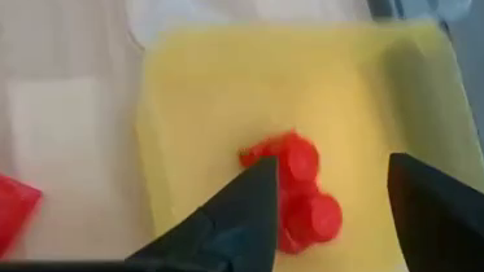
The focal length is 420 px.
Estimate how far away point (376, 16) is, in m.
0.321
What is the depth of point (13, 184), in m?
0.171
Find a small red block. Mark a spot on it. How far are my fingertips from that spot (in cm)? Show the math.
Where the fingertips would meet: pixel (331, 180), depth ≈ 10.9 cm
Small red block: pixel (293, 205), depth ≈ 22.7 cm
Ahead = object depth − fingertip depth = 22.7 − 10.9 = 11.8 cm
Right of the fingertips ≈ -0.9 cm
Down from the fingertips ≈ 3.3 cm
Straight-line distance = √(ahead² + right² + down²) = √(11.8² + (-0.9)² + 3.3²) = 12.3 cm
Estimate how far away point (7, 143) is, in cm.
18.8
